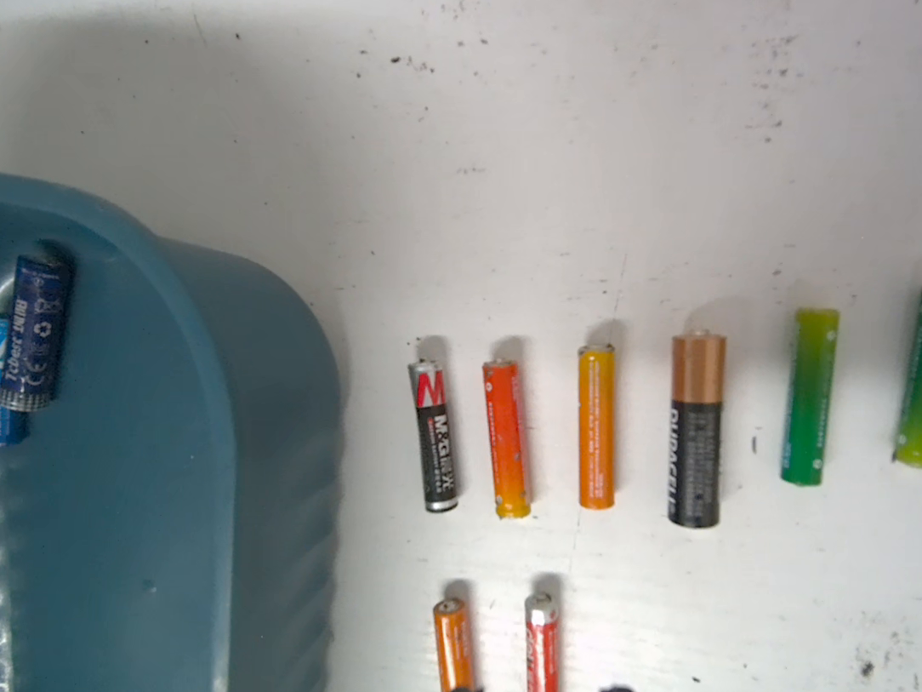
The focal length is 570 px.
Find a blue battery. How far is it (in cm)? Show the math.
Position in the image: (39, 277)
Endpoints: (24, 411), (46, 260)
Size in the image = sqrt((46 - 24)^2 + (411 - 260)^2) = 153 px
Real size: about 4.9 cm
Distance from the camera = focal length * real size / size in the image = 570 * 4.9 / 153 = 18.3 cm
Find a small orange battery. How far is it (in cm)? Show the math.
Position in the image: (503, 402)
Endpoints: (500, 360), (513, 518)
Size in the image = sqrt((513 - 500)^2 + (518 - 360)^2) = 159 px
Real size: about 4.3 cm
Distance from the camera = focal length * real size / size in the image = 570 * 4.3 / 159 = 15.4 cm
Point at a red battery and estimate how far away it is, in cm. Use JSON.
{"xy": [537, 607], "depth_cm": 16.9}
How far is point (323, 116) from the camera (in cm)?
17.0
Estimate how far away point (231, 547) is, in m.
0.121
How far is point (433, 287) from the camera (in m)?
0.170
